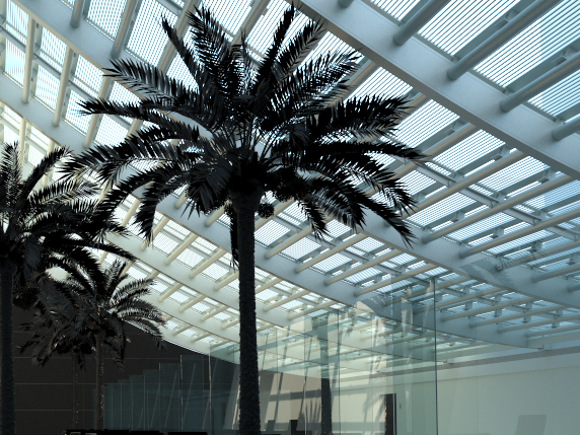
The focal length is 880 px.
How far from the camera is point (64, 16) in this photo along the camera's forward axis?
18480mm

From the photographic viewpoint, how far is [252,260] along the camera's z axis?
12740 mm

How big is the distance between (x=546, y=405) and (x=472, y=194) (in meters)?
9.83

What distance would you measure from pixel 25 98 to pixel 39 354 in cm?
1609

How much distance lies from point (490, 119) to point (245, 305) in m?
4.65

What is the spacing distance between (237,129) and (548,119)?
472 centimetres

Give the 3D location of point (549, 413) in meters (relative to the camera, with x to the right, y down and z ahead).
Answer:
(2.25, 1.68, 7.59)

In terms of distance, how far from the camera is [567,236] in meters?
7.63

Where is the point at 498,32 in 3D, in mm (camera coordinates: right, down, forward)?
(2734, -2366, 12504)

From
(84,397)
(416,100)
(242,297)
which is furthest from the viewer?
(84,397)

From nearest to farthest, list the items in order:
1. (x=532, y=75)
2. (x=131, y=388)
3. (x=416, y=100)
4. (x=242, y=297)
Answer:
(x=242, y=297) → (x=532, y=75) → (x=416, y=100) → (x=131, y=388)

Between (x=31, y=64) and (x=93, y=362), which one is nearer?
(x=31, y=64)

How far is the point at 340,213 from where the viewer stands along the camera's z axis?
48.6ft

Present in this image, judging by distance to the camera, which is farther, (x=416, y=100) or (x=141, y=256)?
(x=141, y=256)

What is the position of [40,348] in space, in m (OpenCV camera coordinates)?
(-11.70, 6.02, 40.58)

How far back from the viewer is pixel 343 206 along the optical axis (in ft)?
48.4

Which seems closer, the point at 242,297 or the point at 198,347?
the point at 242,297

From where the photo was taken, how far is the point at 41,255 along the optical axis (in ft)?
56.8

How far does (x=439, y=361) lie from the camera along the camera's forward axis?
9521 mm

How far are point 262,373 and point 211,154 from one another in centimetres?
489

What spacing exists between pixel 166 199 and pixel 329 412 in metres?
13.6

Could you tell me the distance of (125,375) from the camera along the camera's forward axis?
4154cm

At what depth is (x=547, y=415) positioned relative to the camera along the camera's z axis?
7.61 metres
